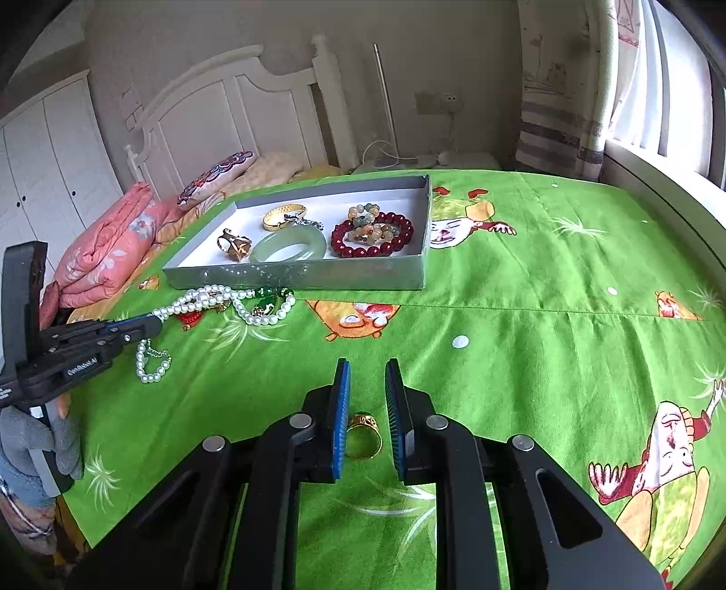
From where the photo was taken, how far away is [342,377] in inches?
3.85

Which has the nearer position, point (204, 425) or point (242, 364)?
point (204, 425)

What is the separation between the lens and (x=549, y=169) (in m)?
0.555

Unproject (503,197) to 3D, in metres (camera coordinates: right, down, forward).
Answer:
(0.167, -0.124, 0.294)

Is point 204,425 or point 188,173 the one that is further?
point 188,173

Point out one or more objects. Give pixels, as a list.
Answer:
- gold ring (363,433)

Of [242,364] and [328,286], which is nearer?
[242,364]

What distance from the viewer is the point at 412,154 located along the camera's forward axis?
95.2 centimetres

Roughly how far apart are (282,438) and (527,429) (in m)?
0.118

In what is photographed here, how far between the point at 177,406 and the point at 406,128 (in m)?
1.067

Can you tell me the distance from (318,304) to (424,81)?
3.190 ft

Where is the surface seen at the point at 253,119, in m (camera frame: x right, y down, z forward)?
(-0.481, -0.775, 0.942)

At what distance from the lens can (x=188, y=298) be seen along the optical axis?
22.8 centimetres

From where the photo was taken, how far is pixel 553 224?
0.777 ft

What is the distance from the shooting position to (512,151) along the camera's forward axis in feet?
2.719

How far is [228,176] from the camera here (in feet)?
2.815

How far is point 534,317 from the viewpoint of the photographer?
0.161m

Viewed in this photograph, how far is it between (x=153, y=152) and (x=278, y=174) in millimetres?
1061
